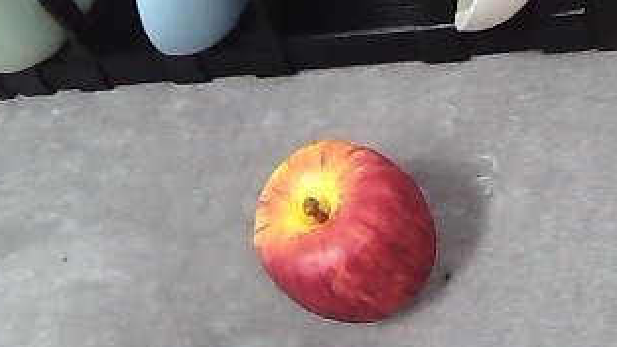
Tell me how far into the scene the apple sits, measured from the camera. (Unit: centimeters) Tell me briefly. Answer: Around 33.5 centimetres.
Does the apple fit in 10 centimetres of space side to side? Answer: yes
